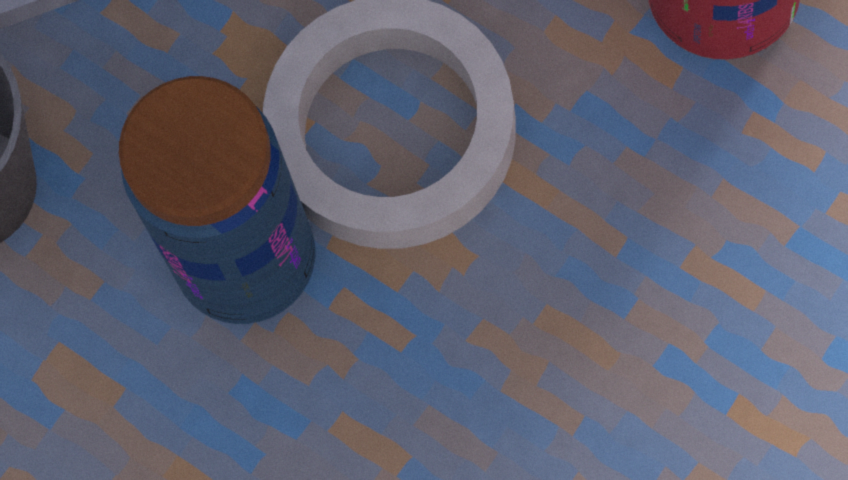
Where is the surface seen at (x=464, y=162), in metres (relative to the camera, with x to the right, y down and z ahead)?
(0.017, -0.032, 1.143)

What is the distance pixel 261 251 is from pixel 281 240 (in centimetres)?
1.3

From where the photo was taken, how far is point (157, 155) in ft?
3.357

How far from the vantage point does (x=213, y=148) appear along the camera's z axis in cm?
102.2

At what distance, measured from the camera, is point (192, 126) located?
1.026 meters

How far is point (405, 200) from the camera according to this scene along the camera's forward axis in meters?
1.140

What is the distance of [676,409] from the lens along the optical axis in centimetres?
112.9

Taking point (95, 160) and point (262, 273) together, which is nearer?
point (262, 273)

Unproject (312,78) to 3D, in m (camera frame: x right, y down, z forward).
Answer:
(-0.048, -0.069, 1.167)

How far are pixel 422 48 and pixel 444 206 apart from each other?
0.265 ft

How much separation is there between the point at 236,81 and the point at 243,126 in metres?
0.167

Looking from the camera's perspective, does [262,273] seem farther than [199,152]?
Yes

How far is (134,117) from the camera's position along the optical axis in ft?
3.375

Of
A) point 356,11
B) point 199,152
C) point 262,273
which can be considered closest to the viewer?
point 199,152

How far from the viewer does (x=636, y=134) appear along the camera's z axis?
1.167m

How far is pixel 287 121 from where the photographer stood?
3.789 ft

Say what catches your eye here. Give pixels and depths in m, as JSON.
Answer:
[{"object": "jar", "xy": [217, 199], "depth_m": 1.016}]

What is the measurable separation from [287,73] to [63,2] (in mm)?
114
